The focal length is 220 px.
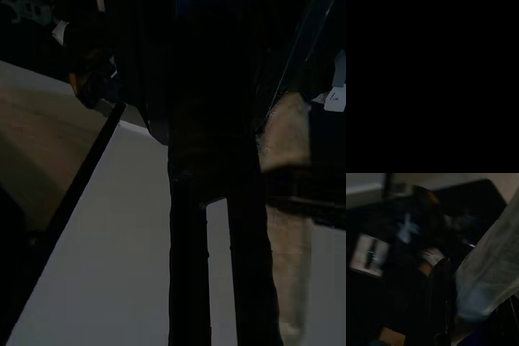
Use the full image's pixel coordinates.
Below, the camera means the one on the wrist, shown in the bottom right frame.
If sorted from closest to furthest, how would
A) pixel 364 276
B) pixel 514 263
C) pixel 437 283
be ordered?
pixel 514 263 < pixel 437 283 < pixel 364 276

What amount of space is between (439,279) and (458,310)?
0.043 feet

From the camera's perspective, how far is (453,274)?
78 mm

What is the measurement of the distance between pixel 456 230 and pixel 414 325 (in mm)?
488

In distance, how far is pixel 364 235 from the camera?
1.544ft

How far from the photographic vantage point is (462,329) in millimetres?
79

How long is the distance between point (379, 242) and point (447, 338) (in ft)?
1.396

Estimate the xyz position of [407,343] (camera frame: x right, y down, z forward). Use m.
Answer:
(-0.007, 0.025, 0.066)

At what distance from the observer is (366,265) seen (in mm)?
449

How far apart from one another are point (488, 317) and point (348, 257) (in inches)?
16.55

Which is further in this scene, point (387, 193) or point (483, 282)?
point (387, 193)

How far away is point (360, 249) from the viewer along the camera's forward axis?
0.457 meters

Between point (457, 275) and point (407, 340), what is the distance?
2.5 centimetres

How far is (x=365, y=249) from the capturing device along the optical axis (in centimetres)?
45.9

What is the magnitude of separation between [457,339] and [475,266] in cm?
3.7

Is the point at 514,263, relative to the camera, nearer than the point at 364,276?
Yes

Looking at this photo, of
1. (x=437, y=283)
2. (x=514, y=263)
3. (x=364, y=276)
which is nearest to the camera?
(x=514, y=263)

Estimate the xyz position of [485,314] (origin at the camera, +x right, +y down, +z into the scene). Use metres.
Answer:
(0.017, 0.018, 0.071)

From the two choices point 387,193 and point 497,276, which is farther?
point 387,193

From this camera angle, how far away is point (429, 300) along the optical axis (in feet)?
0.233

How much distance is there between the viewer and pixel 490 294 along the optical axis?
0.063m

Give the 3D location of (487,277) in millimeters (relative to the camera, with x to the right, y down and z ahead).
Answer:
(15, 5, 59)

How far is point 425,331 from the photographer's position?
6.4 centimetres
